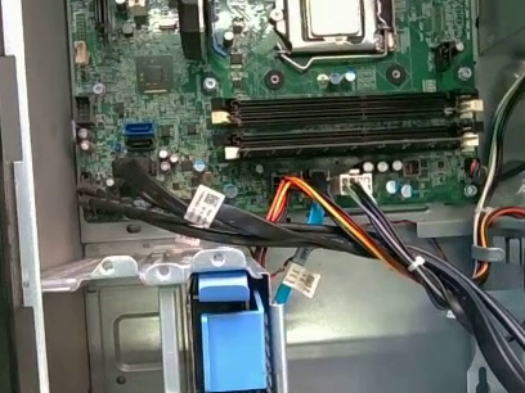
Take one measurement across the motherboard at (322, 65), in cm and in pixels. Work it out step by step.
Actual size ≈ 24.7 cm
Endpoints: (72, 65), (472, 65)
Size in the image = 472 - 72 = 400 px
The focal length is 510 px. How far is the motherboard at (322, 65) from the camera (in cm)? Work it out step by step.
Distance from the camera = focal length · actual size / size in the image = 510 · 24.7 / 400 = 31.5 cm
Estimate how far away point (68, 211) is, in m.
0.28
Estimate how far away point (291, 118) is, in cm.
30.2
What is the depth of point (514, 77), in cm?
32.7
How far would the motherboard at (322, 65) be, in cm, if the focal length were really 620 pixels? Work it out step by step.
Distance from the camera = focal length · actual size / size in the image = 620 · 24.7 / 400 = 38.3 cm
